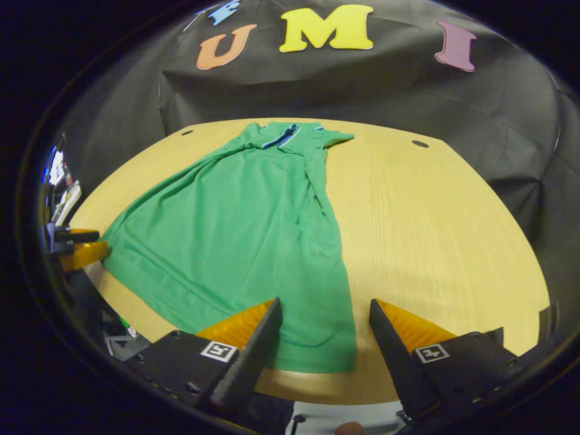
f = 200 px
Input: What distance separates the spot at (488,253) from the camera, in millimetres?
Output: 151 mm
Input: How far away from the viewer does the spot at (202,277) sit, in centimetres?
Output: 17.5 cm
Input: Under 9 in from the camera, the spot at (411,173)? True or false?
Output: False
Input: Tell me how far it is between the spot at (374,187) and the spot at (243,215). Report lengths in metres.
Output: 0.194 m
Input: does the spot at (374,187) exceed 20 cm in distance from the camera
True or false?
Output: True
